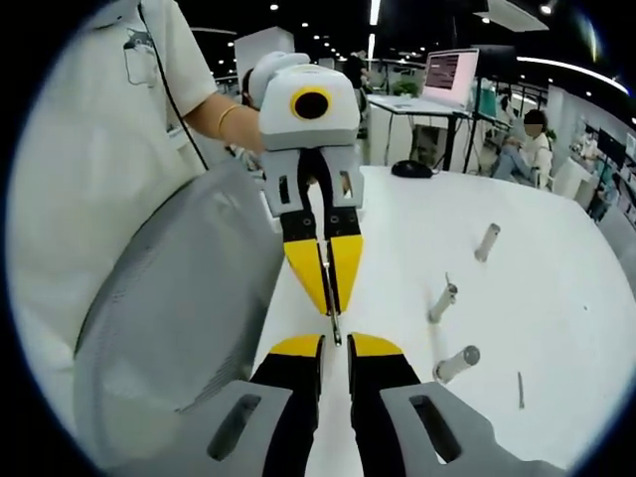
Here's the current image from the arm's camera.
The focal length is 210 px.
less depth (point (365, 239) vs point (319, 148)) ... point (319, 148)
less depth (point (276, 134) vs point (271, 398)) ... point (271, 398)
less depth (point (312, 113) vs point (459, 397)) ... point (312, 113)
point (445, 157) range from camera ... 0.76m
